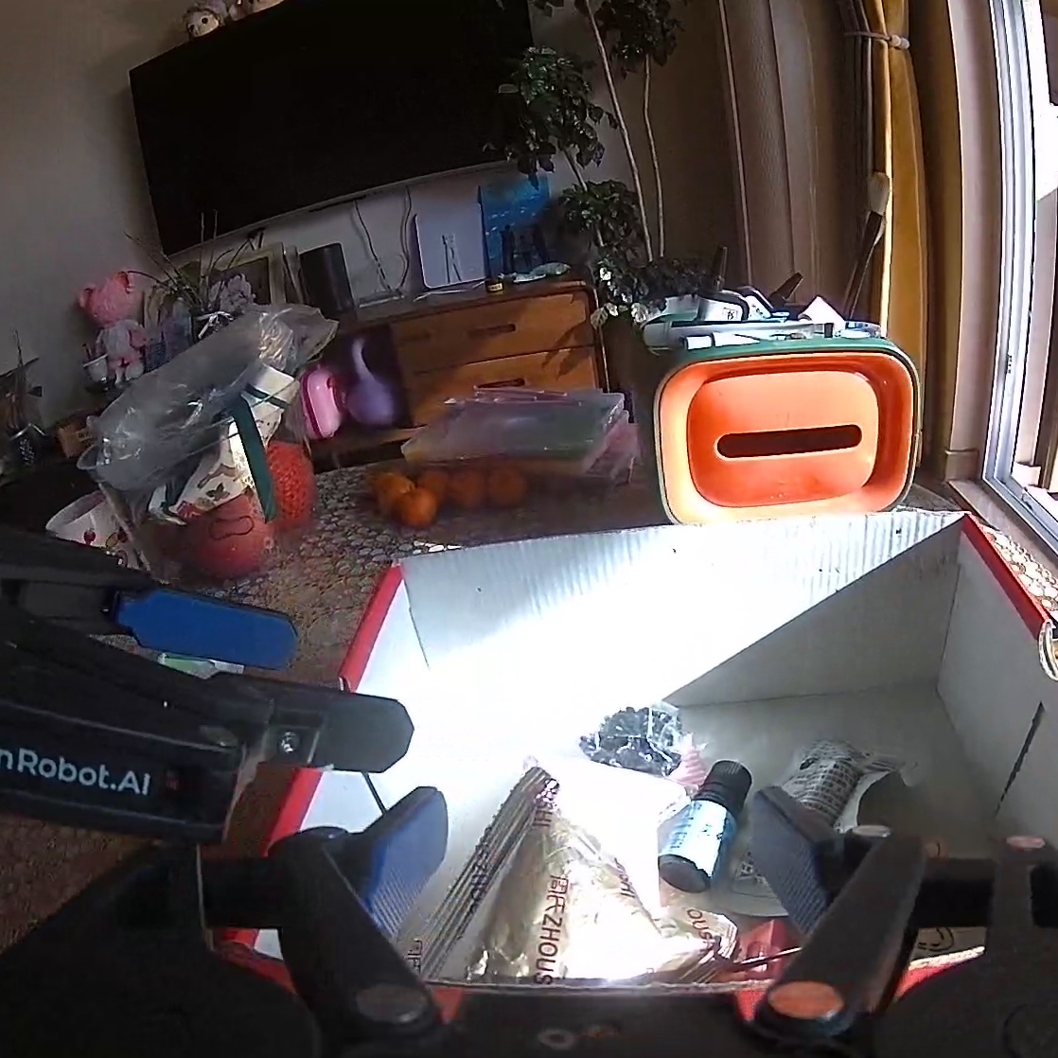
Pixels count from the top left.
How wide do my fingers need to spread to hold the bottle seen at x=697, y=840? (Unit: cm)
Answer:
2.4 cm
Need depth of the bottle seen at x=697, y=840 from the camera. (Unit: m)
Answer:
0.278 m
